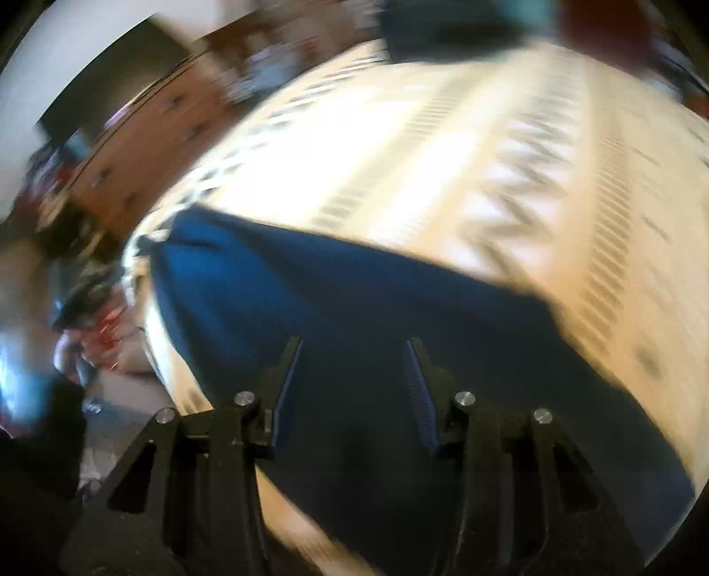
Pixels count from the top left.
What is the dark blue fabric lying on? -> It is lying on a cream and tan patterned bed cover.
Quick one: depth of the spot at (186, 189)? Answer in centimetres. -> 48.6
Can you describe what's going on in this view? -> A pair of black gripper fingers is held over a dark blue piece of cloth spread on a cream and tan patterned bed cover. In the blurry background there is a brown wooden dresser with a dark screen-like panel on top, along with assorted clutter.
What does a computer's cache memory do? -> It keeps frequently used data close to the processor so it can be reached faster.
Find out if the spot at (548, 102) is farther than 70 centimeters from the camera -> no
Does the gap between the lens and the point seen at (377, 310) exceed 30 centimeters? -> no
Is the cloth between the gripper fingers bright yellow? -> No, it's dark blue.
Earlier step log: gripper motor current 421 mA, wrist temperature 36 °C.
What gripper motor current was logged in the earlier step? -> 421 mA
